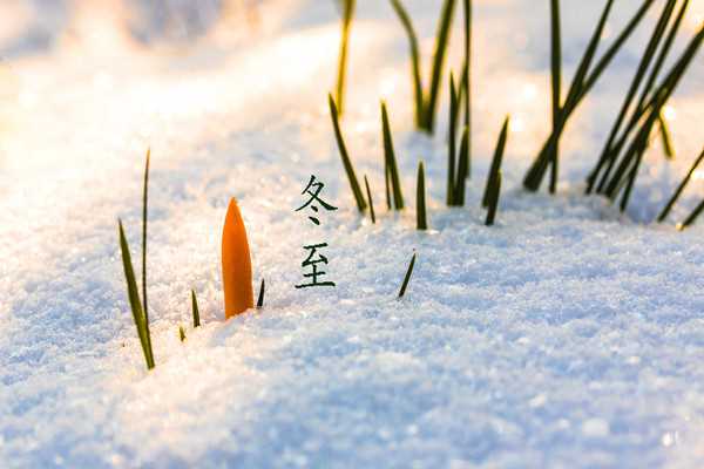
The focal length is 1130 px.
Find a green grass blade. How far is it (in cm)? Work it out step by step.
Location: (144, 245)
Endpoints: (147, 151), (149, 348)
Span in pixels = sqrt((149 - 147)^2 + (348 - 151)^2) = 197 px
Real span: about 5.5 cm
Depth = focal length * real span / span in pixels = 1130 * 5.5 / 197 = 31.5 cm
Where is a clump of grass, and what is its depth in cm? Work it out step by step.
Location: (132, 280)
Endpoints: (148, 151), (148, 367)
Span in pixels = 367 - 151 = 216 px
Real span: about 6.1 cm
Depth = focal length * real span / span in pixels = 1130 * 6.1 / 216 = 31.9 cm
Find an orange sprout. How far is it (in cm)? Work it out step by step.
Location: (236, 264)
Endpoints: (232, 198), (238, 313)
Span in pixels = sqrt((238 - 232)^2 + (313 - 198)^2) = 115 px
Real span: about 3.4 cm
Depth = focal length * real span / span in pixels = 1130 * 3.4 / 115 = 33.4 cm
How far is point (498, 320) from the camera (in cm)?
33.6
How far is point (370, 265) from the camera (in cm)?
37.4
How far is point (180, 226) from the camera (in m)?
0.415
